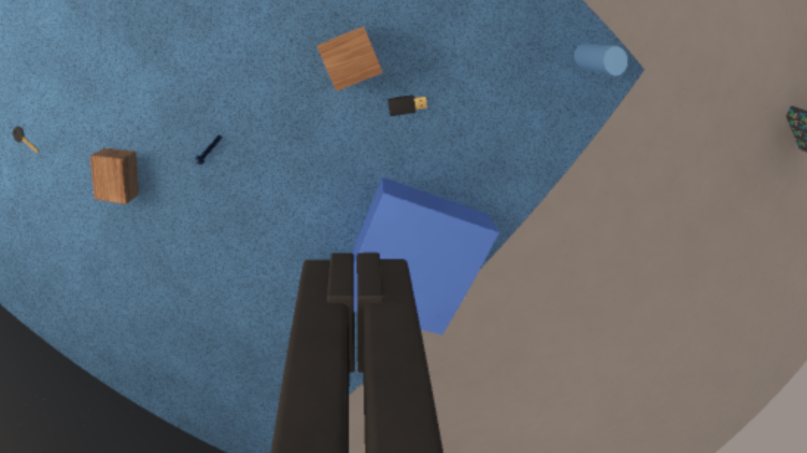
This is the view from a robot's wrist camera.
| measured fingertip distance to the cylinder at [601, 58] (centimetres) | 37 |
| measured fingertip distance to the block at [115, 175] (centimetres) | 42 |
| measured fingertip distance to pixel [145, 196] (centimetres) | 45 |
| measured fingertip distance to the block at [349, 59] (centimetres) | 30 |
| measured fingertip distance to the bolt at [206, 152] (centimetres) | 38 |
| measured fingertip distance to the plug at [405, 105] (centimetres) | 34 |
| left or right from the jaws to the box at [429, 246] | right |
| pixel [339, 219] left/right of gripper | left |
